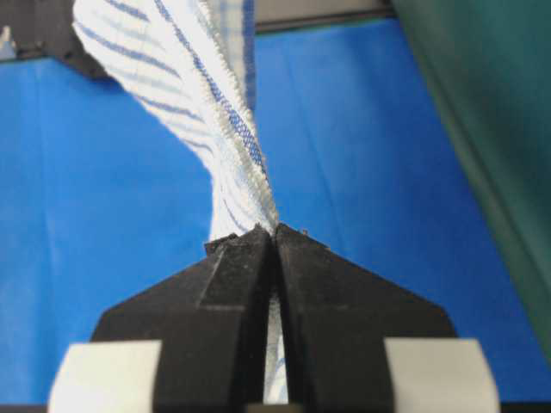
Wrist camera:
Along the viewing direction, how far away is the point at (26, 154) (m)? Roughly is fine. 0.42 meters
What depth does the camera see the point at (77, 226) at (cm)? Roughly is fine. 40 centimeters
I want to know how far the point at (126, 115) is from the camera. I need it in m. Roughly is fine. 0.43 meters
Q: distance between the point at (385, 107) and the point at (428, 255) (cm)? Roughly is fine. 12 centimeters
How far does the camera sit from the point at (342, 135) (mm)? 438 millimeters
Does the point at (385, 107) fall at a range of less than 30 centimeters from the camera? no
